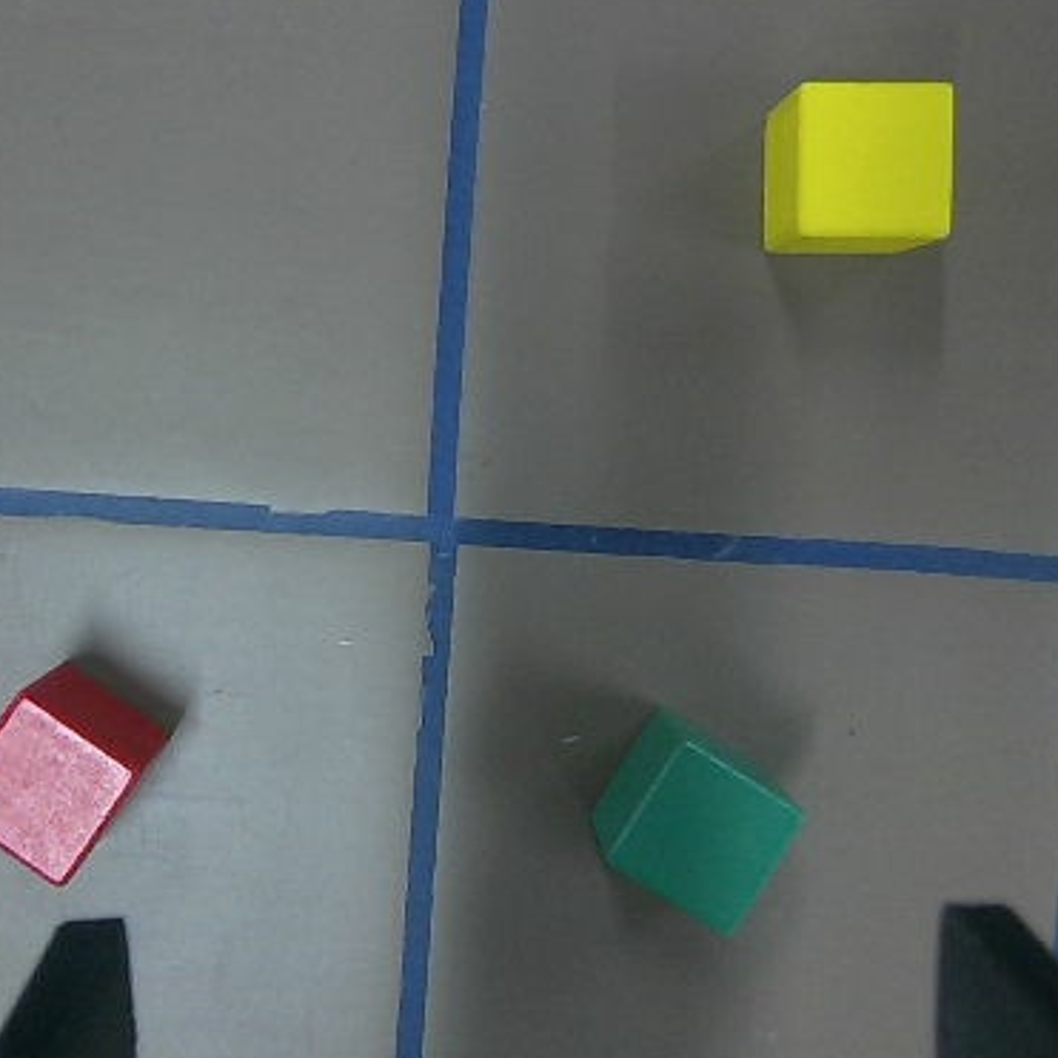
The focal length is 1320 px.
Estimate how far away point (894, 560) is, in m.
0.479
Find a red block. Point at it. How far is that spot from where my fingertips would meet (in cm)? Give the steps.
Where the fingertips would meet: pixel (523, 941), depth ≈ 16.0 cm
Red block: pixel (61, 759), depth ≈ 43.3 cm
Ahead = object depth − fingertip depth = 43.3 − 16.0 = 27.3 cm
Right of the fingertips ≈ -13.0 cm
Down from the fingertips ≈ 3.8 cm
Distance = √(ahead² + right² + down²) = √(27.3² + (-13.0)² + 3.8²) = 30.5 cm
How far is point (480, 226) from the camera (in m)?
0.473
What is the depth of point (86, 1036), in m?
0.128
